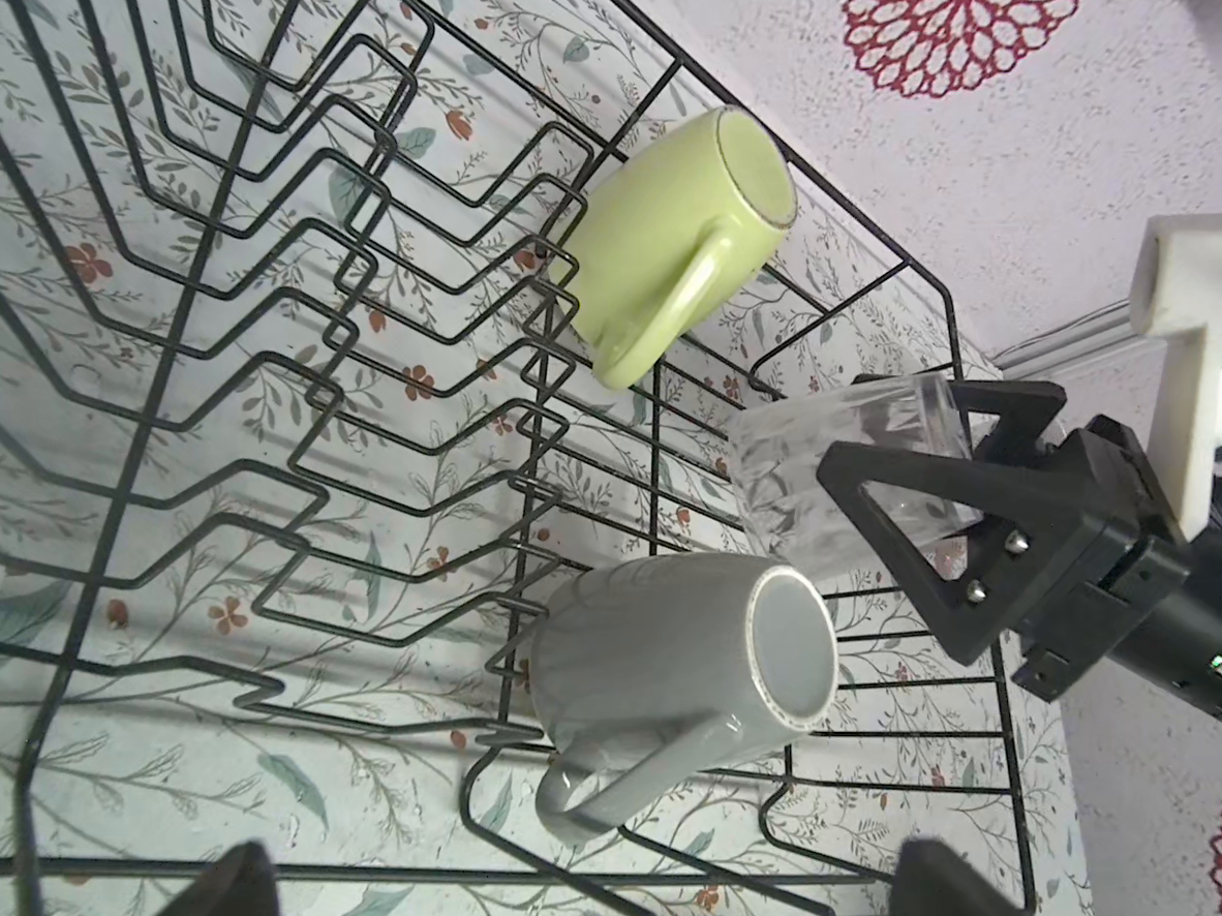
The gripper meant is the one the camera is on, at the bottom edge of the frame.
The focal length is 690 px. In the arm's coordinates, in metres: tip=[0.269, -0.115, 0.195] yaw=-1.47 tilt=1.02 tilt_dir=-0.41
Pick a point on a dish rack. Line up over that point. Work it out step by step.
Dish rack: at (194, 135)
Spot straight below the gripper: (255, 812)
Gap right in the picture ≈ -0.062 m
Gap up in the picture ≈ 0.231 m
Picture right, in the arm's axes = (cos(yaw), sin(yaw)) = (cos(-1.47), sin(-1.47)) = (0.101, -0.995)
Picture up, in the arm's axes = (-sin(yaw), cos(yaw)) = (0.995, 0.101)
Move = gap right × picture right + gap up × picture up = -0.062 × (0.101, -0.995) + 0.231 × (0.995, 0.101) = (0.224, 0.085) m
Target = tip + move = (0.269, -0.115) + (0.224, 0.085) = (0.493, -0.030) m
Length of the move = √(0.224² + 0.085²) = 0.240 m
Lined up before moving (within 0.02 m)? 0.240 ≥ 0.02, so no
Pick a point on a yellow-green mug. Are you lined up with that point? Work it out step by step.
Yellow-green mug: at (684, 221)
Spot straight below the gripper: (255, 812)
Gap right in the picture ≈ 0.108 m
Gap up in the picture ≈ 0.215 m
Picture right, in the arm's axes = (cos(yaw), sin(yaw)) = (cos(-1.47), sin(-1.47)) = (0.101, -0.995)
Picture up, in the arm's axes = (-sin(yaw), cos(yaw)) = (0.995, 0.101)
Move = gap right × picture right + gap up × picture up = 0.108 × (0.101, -0.995) + 0.215 × (0.995, 0.101) = (0.225, -0.086) m
Target = tip + move = (0.269, -0.115) + (0.225, -0.086) = (0.494, -0.201) m
Length of the move = √(0.225² + (-0.086)²) = 0.241 m
Lined up (within 0.02 m)? 0.241 ≥ 0.02, so no
